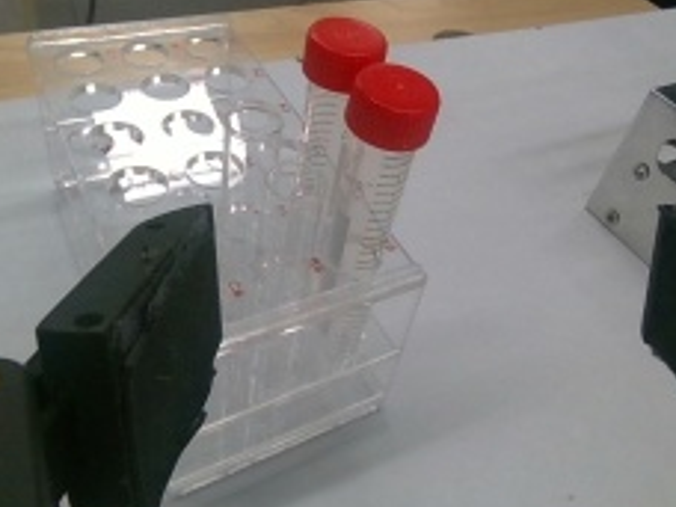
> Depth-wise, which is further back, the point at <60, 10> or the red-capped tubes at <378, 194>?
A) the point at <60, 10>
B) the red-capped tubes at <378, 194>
A)
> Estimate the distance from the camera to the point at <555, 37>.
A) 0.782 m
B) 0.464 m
B)
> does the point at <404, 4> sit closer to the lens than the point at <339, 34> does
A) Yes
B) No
B)
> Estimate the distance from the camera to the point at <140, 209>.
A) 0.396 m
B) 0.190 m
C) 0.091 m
B)
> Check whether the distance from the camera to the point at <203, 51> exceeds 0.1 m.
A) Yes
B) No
A)
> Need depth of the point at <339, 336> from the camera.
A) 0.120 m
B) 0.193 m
B)
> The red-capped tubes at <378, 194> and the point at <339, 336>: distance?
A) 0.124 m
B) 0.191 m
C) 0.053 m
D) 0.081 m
C)
